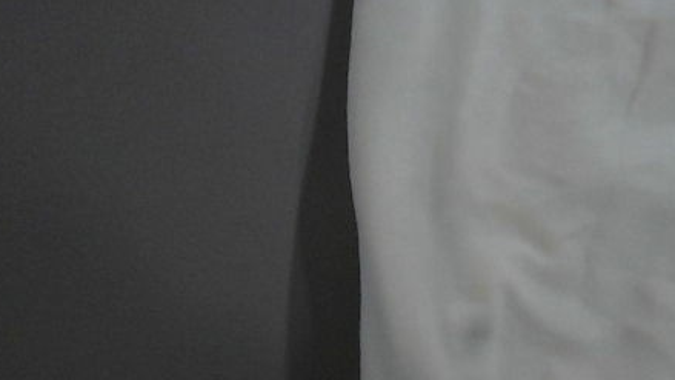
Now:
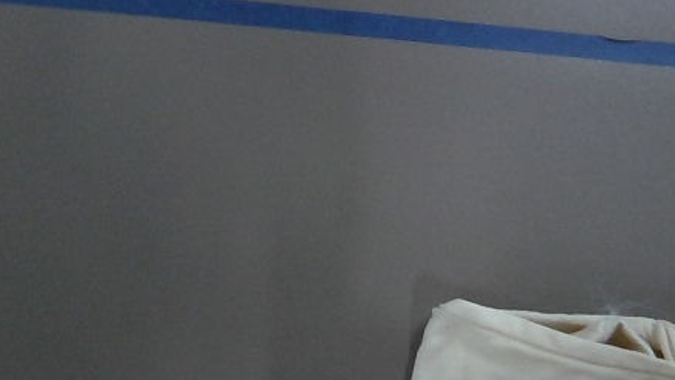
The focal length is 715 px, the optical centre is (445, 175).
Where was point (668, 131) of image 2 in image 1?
out of view
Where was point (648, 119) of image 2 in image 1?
out of view
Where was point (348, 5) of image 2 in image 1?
out of view
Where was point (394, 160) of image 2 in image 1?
out of view
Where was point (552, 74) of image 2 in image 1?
out of view
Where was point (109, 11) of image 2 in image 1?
out of view
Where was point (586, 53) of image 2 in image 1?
out of view
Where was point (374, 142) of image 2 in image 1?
out of view
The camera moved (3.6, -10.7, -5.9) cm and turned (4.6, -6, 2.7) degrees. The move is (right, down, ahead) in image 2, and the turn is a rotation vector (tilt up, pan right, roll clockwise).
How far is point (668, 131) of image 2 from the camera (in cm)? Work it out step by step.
Same point in image 1: out of view, so can't triangulate
Depth ≈ 28.0 cm
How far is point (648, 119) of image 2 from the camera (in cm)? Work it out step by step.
Same point in image 1: out of view, so can't triangulate
Depth ≈ 28.0 cm
